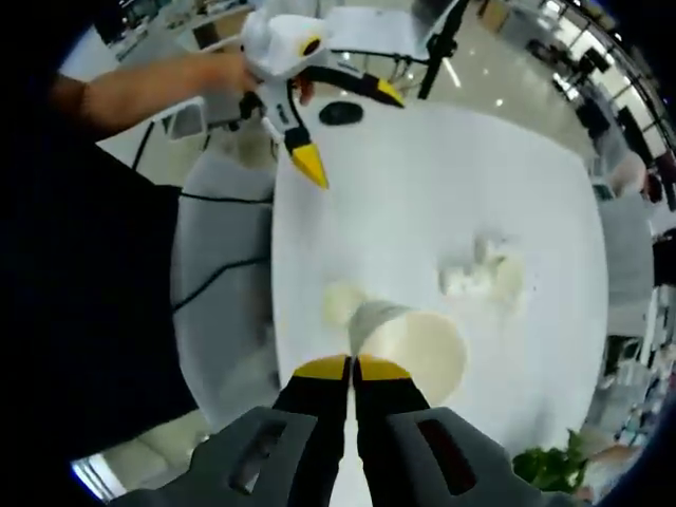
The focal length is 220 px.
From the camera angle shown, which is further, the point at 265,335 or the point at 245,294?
the point at 265,335

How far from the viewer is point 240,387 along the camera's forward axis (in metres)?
0.328

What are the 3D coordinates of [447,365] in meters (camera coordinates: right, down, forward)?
(0.056, 0.062, 0.108)

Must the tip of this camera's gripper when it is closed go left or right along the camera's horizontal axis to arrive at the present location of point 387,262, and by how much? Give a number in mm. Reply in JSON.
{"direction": "right", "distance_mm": 59}

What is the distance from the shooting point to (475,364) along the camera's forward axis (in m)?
0.381

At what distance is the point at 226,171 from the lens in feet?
1.025

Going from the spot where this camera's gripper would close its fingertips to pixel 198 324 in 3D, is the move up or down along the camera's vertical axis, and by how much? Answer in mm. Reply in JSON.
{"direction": "down", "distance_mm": 48}

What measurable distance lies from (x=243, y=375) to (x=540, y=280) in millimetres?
706

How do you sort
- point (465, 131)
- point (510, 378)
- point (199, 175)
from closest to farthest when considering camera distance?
point (199, 175)
point (510, 378)
point (465, 131)

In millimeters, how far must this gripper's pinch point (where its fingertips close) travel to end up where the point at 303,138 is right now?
190

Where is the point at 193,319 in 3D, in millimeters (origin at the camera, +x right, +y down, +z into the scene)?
(-231, 93, 268)

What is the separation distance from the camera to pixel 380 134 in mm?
443

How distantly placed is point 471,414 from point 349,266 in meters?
0.450

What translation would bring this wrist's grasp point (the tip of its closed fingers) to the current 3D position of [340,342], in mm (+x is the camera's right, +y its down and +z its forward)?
(-25, 99, 255)

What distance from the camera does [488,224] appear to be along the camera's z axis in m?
0.423

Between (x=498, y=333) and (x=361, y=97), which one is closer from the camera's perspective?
(x=498, y=333)

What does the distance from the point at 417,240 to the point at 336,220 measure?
0.159 metres

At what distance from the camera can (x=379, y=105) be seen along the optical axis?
17.99 inches

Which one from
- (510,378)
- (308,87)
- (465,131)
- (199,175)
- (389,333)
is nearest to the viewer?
(389,333)

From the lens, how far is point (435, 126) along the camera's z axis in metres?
0.454

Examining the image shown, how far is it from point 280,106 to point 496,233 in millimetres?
478

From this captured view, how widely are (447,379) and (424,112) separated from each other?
1.899 ft

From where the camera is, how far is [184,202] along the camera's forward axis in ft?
0.842

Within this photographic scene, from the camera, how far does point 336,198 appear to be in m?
0.418

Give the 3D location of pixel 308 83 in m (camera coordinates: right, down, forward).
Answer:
(-0.050, -0.220, 0.218)

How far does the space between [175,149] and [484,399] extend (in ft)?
6.285

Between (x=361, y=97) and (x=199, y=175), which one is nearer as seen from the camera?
(x=199, y=175)
